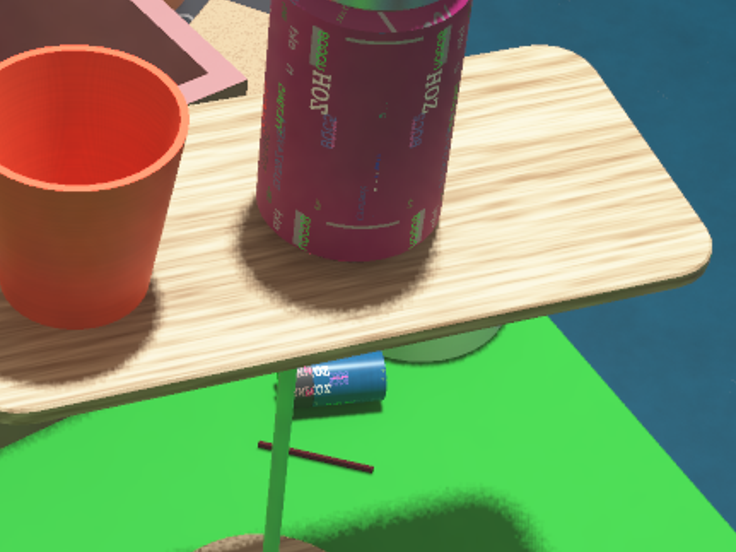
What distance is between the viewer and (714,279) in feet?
8.278

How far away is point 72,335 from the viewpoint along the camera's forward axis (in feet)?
2.721

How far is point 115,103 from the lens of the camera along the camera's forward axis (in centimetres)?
83.5

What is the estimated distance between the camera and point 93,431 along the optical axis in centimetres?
113.7

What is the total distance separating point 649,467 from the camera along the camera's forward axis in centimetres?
115.4

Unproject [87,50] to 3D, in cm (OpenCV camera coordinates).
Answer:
(-9.8, -7.9, 82.5)

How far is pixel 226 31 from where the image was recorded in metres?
1.323

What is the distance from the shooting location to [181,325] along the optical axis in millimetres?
838

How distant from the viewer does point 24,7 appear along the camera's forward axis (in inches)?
47.48

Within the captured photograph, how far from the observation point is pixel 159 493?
3.652 feet

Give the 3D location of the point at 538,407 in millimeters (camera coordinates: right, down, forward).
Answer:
(84, 65, 1177)
